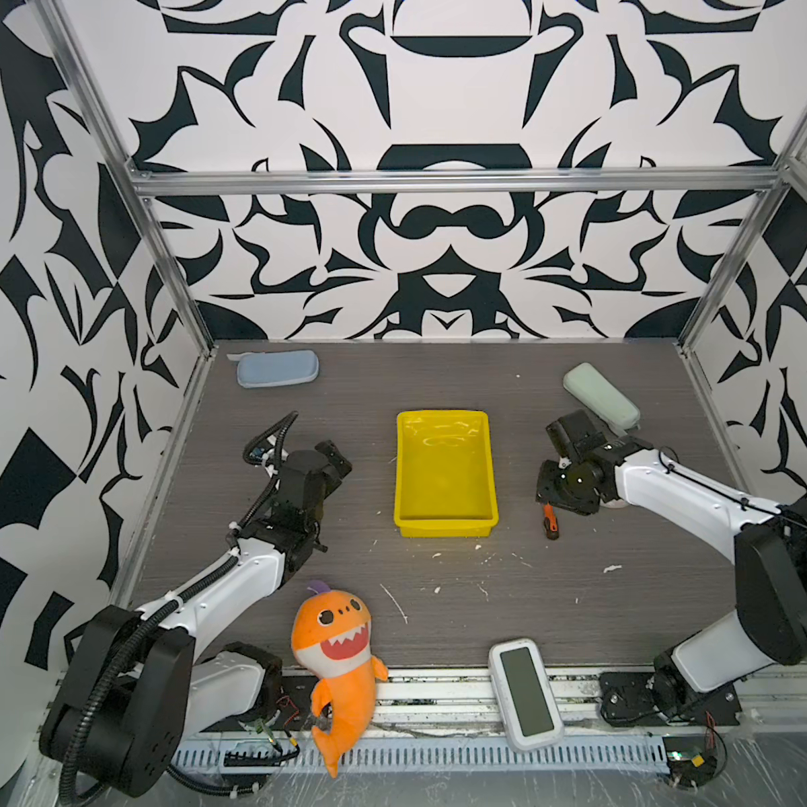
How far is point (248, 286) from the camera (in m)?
1.160
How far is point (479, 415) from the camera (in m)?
1.013
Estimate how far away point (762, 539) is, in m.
0.459
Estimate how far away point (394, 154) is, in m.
0.934
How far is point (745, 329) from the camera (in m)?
1.072
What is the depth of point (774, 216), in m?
0.989
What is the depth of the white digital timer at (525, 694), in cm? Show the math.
Edge pixels: (498, 701), (552, 686)
True size ≈ 8.0 cm
Size in the image = √((552 - 498)² + (701 - 686)²) = 56 px
Focal length ≈ 510 px
Distance = focal length × true size / size in the image = 510 × 8.0 / 56 = 72.9 cm
